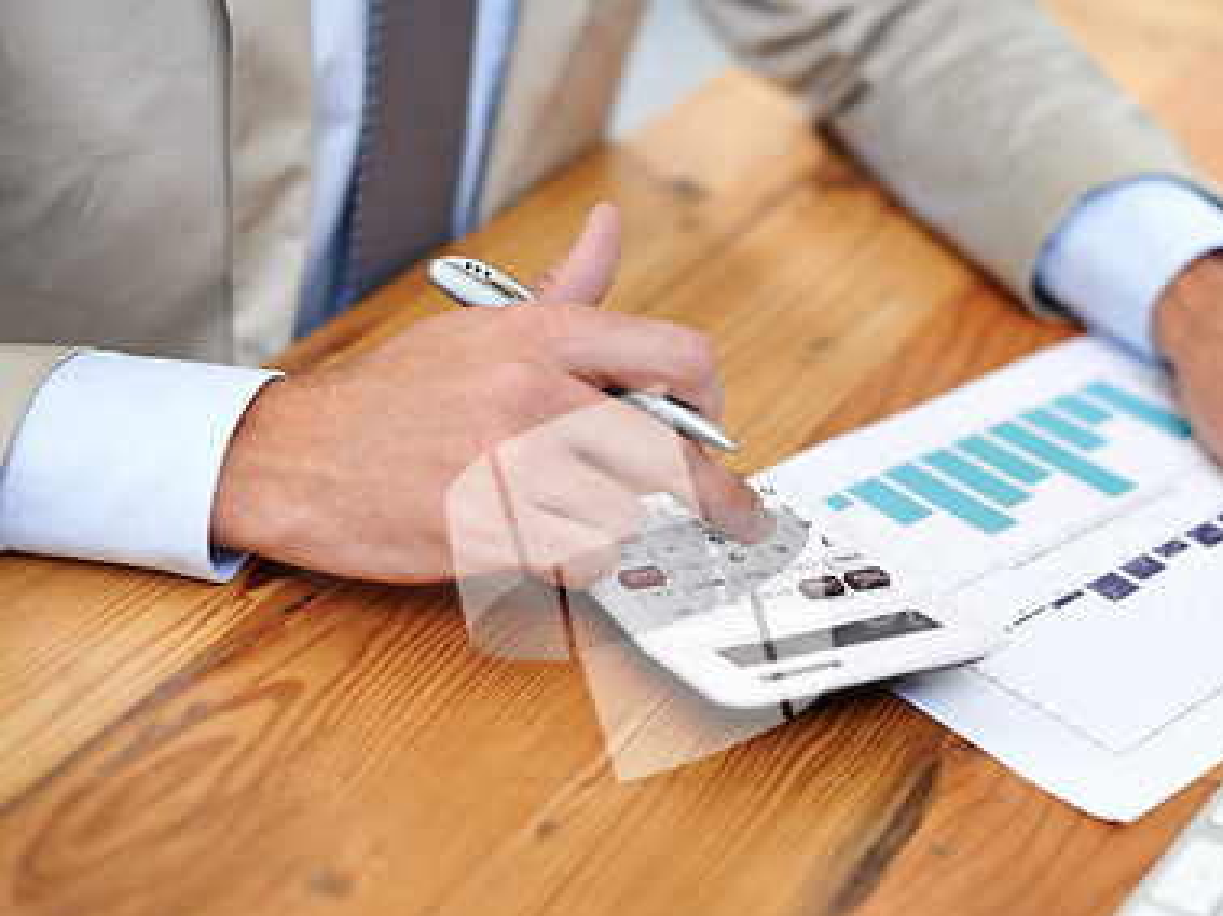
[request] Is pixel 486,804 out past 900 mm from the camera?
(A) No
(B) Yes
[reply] A
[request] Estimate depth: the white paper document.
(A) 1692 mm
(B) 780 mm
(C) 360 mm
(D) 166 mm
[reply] B
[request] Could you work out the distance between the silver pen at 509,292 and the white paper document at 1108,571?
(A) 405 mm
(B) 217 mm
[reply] B
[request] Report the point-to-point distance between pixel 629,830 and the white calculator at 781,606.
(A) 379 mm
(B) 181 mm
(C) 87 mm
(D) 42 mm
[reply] C
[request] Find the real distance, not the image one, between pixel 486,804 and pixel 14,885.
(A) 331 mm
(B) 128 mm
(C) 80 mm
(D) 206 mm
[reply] B
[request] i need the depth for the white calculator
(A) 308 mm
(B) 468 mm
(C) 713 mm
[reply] C
